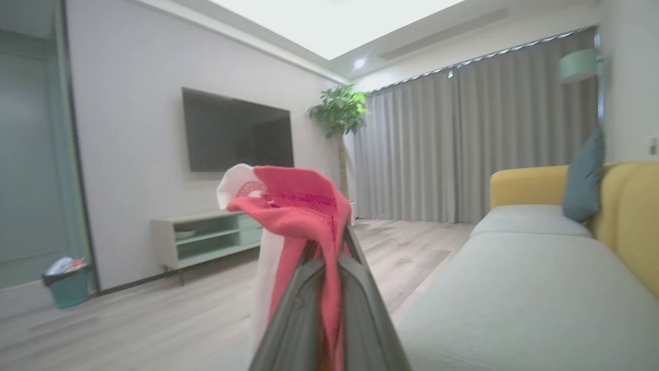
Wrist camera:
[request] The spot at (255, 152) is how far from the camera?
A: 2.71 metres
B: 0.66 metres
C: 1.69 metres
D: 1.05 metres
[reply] A
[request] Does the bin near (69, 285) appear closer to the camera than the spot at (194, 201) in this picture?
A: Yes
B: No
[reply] A
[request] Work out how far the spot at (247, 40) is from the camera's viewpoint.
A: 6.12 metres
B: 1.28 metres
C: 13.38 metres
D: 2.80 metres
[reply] D
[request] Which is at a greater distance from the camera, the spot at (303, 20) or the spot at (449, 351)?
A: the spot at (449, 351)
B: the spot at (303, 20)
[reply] B
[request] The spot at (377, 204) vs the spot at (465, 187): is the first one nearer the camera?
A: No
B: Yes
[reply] A
